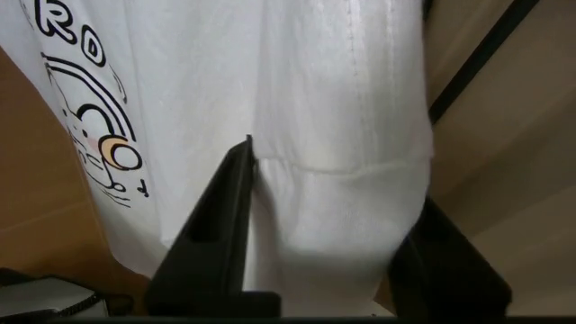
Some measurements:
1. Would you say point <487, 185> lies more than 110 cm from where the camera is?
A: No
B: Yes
A
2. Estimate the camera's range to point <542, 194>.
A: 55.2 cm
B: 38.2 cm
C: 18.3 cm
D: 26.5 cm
A
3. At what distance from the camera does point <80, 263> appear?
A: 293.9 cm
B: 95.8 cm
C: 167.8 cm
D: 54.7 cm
B
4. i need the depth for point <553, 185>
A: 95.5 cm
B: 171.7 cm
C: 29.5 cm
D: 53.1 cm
D
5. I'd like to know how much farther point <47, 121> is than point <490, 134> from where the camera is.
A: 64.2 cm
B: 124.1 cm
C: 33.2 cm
A
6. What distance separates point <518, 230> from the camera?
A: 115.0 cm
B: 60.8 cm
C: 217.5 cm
B
